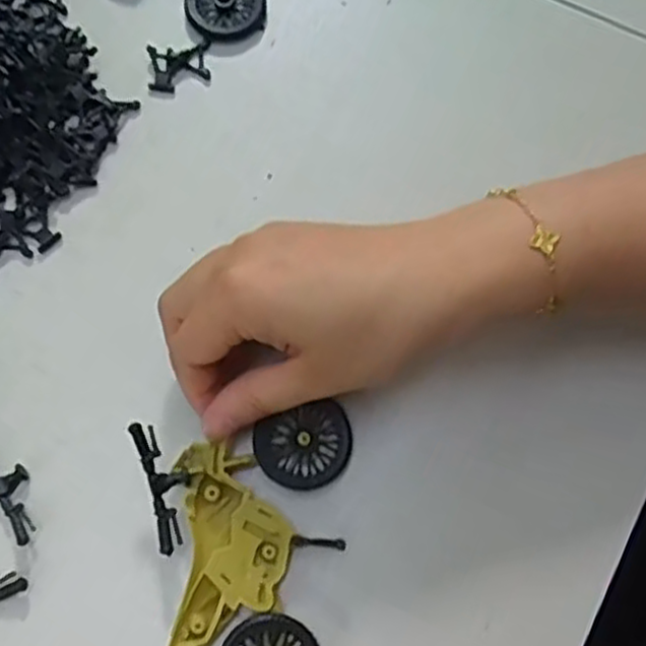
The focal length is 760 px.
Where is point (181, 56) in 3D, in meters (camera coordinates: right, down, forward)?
(-0.066, -0.123, 0.347)

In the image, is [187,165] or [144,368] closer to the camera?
[144,368]

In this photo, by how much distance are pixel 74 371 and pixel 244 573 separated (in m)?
0.109

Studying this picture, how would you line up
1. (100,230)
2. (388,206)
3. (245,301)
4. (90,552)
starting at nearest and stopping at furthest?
(245,301), (90,552), (100,230), (388,206)

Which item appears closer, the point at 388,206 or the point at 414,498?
the point at 414,498

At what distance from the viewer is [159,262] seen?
0.323m

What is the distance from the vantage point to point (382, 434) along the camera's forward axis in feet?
1.005

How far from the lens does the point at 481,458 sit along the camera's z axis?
30.6cm

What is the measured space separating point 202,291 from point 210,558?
0.100 m

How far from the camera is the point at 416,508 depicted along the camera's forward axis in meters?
0.301

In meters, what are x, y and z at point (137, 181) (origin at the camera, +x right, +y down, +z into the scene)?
(-0.083, -0.063, 0.334)

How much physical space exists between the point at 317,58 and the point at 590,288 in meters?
0.173

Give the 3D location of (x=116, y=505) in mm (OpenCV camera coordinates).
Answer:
(-82, 72, 295)

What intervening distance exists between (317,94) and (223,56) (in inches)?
1.85

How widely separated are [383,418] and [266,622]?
8.9cm

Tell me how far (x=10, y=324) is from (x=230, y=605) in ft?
0.485

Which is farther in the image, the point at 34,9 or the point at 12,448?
the point at 34,9

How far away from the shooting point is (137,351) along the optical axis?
0.311 meters

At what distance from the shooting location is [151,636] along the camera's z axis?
0.282m

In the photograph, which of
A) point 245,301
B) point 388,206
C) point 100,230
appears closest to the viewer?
point 245,301

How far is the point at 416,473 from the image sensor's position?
11.98 inches

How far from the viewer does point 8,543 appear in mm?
287

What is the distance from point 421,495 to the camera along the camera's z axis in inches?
11.91
